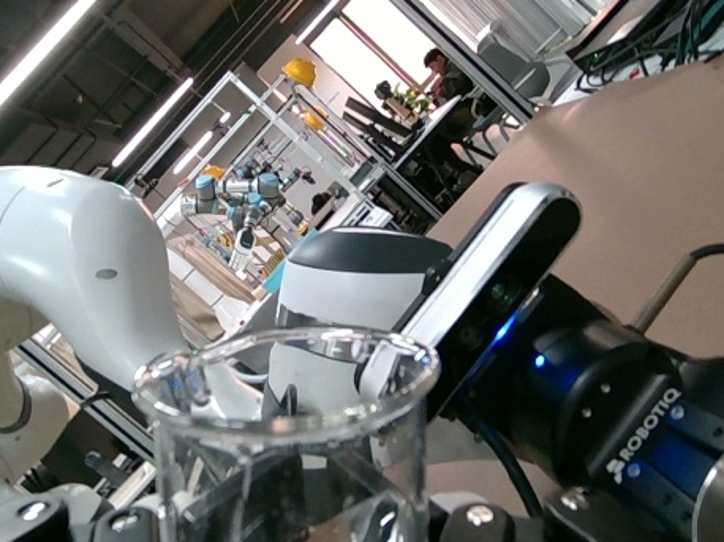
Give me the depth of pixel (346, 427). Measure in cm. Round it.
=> approximately 9 centimetres
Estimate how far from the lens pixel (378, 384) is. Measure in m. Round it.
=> approximately 0.13 metres
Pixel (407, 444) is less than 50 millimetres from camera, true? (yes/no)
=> no
